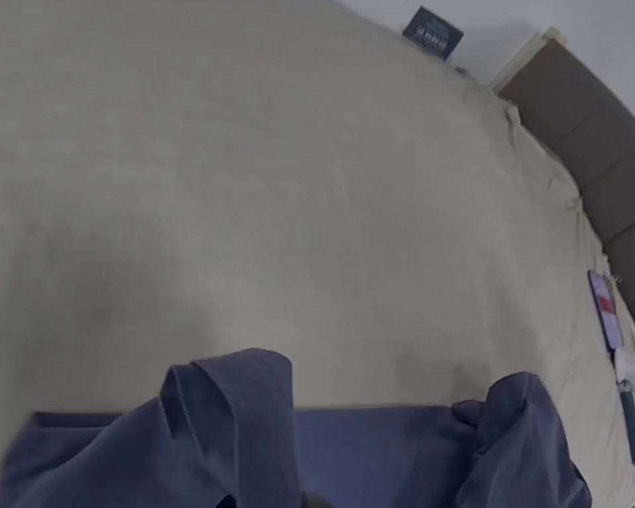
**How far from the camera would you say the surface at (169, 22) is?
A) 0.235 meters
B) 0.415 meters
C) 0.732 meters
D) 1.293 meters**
B)

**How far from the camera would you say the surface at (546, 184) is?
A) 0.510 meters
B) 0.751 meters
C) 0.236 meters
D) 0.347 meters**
B)

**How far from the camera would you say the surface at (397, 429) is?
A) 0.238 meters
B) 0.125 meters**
A)

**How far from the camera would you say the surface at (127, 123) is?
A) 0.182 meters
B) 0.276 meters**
B)

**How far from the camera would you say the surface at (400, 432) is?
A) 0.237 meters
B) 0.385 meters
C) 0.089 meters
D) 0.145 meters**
A)

